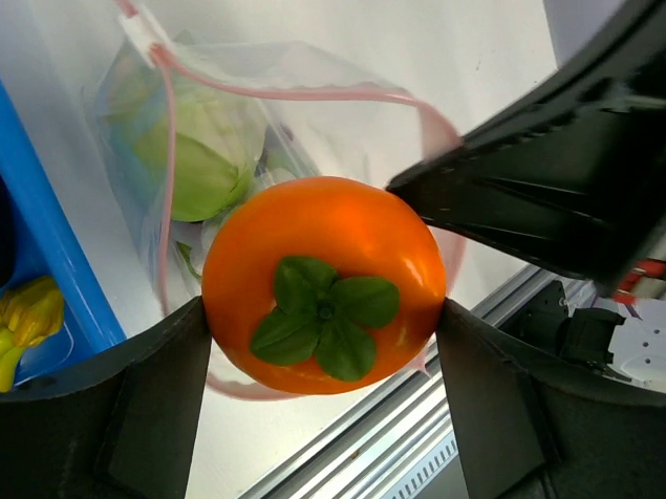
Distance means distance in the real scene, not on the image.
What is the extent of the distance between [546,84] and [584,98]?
24mm

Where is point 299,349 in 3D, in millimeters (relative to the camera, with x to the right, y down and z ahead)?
(-11, 32, 130)

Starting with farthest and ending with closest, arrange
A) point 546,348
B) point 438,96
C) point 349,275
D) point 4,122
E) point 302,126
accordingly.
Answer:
1. point 546,348
2. point 438,96
3. point 302,126
4. point 4,122
5. point 349,275

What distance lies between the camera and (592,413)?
61mm

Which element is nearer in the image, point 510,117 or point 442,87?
point 510,117

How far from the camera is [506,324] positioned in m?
0.59

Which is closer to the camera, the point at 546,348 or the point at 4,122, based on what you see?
the point at 4,122

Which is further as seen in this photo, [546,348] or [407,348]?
[546,348]

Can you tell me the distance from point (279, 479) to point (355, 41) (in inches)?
18.75

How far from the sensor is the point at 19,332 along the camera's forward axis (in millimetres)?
267

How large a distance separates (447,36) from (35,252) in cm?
49.7

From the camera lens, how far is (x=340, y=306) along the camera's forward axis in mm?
127

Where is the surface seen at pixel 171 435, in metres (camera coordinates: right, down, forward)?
(-0.042, 0.048, 0.104)

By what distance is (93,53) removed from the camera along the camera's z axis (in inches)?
12.74

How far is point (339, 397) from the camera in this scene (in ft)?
1.50

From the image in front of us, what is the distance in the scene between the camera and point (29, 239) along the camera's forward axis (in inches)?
11.65

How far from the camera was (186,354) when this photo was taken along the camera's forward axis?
11.4 centimetres

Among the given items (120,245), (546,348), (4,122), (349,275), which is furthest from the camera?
(546,348)

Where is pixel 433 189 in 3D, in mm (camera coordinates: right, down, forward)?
(38, -23, 156)

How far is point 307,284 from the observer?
126 mm

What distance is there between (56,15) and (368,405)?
0.47 meters

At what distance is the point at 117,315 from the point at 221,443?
0.529 feet
